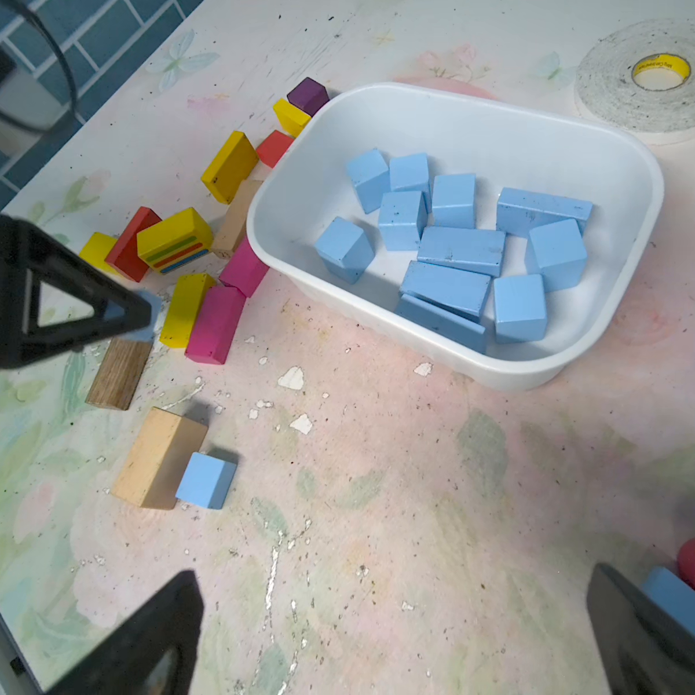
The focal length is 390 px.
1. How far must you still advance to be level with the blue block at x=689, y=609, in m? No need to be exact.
0.06 meters
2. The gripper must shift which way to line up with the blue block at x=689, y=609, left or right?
right
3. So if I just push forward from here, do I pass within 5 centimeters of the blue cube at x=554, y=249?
nope
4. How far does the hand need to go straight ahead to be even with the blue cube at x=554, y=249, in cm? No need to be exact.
19 centimeters
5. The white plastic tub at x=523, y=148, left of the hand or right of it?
right
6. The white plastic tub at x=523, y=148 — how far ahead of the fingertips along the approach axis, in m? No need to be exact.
0.25 meters
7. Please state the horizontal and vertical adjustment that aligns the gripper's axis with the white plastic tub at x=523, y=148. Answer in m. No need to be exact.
0.10 meters right, then 0.09 meters up
